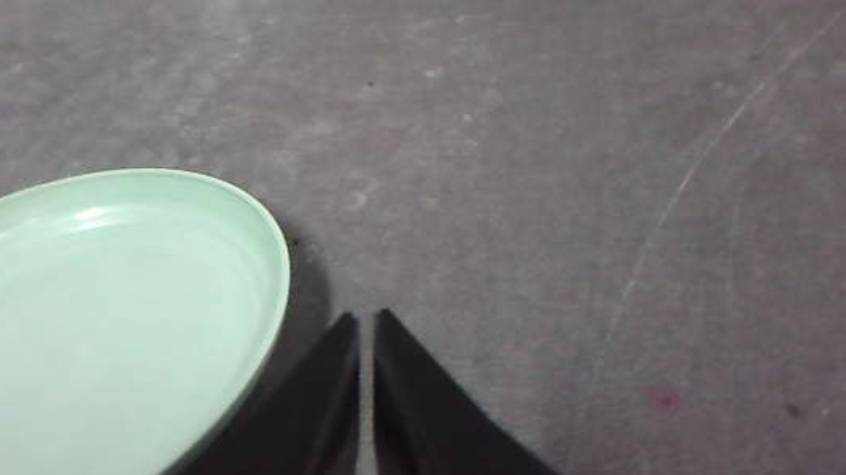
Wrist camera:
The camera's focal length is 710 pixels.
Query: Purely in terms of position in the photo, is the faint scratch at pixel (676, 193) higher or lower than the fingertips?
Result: Higher.
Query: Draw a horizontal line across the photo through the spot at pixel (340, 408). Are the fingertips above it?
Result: Yes.
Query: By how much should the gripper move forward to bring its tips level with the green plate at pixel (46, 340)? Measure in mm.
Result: Approximately 151 mm.
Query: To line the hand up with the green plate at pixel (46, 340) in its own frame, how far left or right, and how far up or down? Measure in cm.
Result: Left by 13.3 cm and down by 10.7 cm.
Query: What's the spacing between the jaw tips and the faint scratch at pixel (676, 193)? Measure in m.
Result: Approximately 0.251 m.
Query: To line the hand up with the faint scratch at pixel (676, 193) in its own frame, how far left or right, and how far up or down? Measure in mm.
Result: Right by 143 mm and down by 60 mm.
